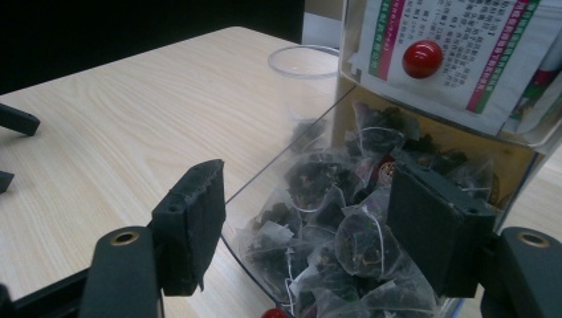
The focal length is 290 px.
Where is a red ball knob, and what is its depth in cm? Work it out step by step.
Position in the image: (422, 58)
Opposite edges: (422, 40), (422, 77)
Apparent size = 77 - 40 = 37 px
Real size ≈ 1.7 cm
Depth = focal length * real size / apparent size = 290 * 1.7 / 37 = 13.3 cm
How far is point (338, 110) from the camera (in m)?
0.213
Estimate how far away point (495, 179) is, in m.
0.179
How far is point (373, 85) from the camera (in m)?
0.175
